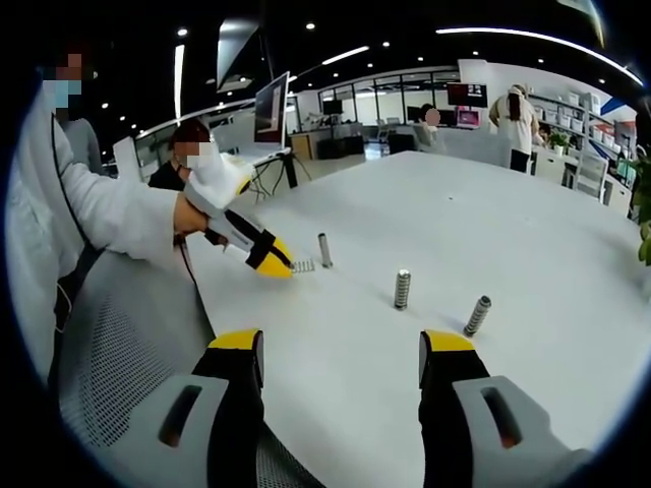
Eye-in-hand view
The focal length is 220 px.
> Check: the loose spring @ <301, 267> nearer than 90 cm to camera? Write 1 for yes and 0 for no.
1
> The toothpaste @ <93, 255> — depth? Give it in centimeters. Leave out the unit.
not visible
